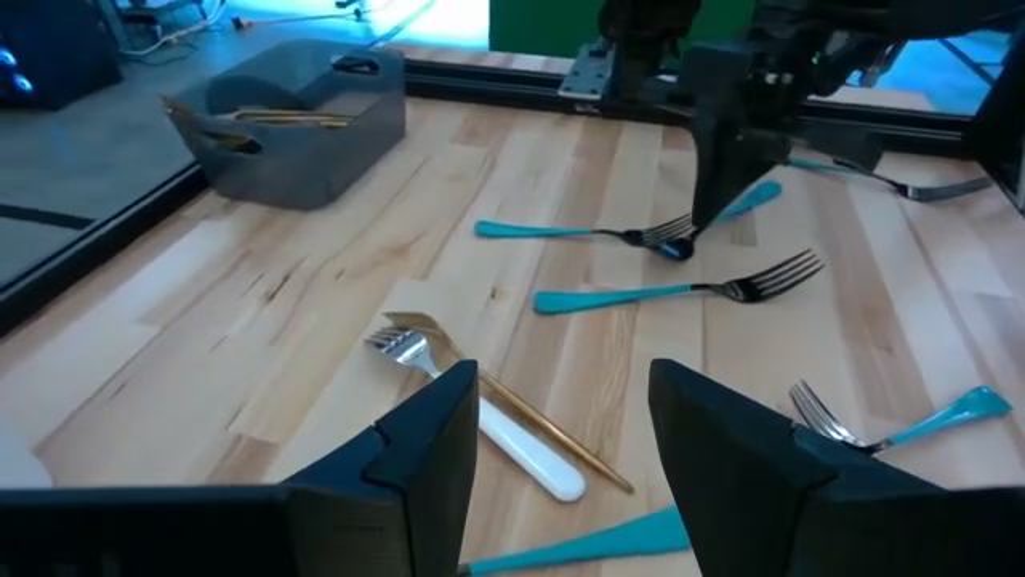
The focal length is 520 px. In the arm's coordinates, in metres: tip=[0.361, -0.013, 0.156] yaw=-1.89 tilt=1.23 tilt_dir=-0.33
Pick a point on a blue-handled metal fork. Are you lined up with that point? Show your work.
Blue-handled metal fork: at (980, 406)
Where the gripper would land if it went straight down: below the picture
Error right in the picture ≈ 0.260 m
Error up in the picture ≈ 0.115 m
Picture right, in the arm's axes = (cos(yaw), sin(yaw)) = (cos(-1.89), sin(-1.89)) = (-0.314, -0.949)
Picture up, in the arm's axes = (-sin(yaw), cos(yaw)) = (0.949, -0.314)
Move = error right * picture right + error up * picture up = 0.260 * (-0.314, -0.949) + 0.115 * (0.949, -0.314) = (0.027, -0.283) m
New position = tip + move = (0.361, -0.013) + (0.027, -0.283) = (0.388, -0.296) m
Distance to move = sqrt(0.027^2 + (-0.283)^2) = 0.284 m
Lined up (within 0.02 m)? 0.284 >= 0.02, so no
